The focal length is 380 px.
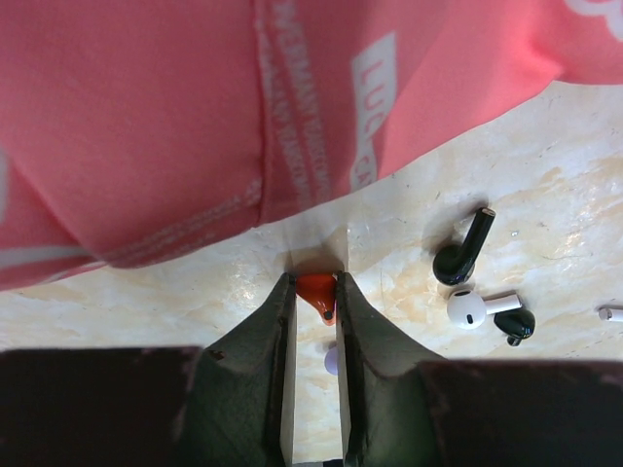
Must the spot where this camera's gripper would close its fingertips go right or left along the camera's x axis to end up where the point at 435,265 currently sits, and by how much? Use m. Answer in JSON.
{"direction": "right", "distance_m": 0.043}

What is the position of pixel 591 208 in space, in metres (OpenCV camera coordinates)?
(0.097, -0.009, 0.133)

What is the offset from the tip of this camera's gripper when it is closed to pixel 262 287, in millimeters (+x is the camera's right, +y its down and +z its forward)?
(-23, 2, 3)

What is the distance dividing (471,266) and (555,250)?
0.137 feet

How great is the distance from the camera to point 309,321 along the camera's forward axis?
17.1 cm

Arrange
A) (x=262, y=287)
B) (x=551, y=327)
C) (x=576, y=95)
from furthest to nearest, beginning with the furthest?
(x=551, y=327)
(x=262, y=287)
(x=576, y=95)

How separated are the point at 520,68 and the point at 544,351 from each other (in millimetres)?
187

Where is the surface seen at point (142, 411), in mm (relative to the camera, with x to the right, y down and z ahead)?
(-15, 15, 32)

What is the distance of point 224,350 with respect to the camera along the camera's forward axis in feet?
0.25

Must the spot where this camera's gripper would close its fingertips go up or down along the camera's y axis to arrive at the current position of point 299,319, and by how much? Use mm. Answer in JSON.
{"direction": "down", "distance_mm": 19}

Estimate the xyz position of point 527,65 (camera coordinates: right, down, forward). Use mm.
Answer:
(38, -31, 69)

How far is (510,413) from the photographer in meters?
0.03

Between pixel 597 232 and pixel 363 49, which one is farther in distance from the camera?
pixel 597 232

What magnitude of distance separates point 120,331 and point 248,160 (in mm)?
159

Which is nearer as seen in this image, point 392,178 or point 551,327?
point 392,178

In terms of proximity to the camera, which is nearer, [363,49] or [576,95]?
[363,49]

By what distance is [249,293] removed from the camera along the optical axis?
0.508 ft

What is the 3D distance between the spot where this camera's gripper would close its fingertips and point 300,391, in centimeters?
10.3

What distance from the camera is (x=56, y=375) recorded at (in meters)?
0.03

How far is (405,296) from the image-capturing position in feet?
0.53

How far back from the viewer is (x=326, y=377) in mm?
211

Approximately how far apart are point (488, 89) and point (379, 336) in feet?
0.18

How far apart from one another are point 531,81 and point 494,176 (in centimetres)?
5.0

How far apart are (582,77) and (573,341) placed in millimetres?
171

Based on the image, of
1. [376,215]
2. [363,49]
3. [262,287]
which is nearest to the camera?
[363,49]

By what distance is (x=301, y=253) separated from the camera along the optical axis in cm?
14.0

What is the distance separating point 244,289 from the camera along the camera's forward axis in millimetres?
153
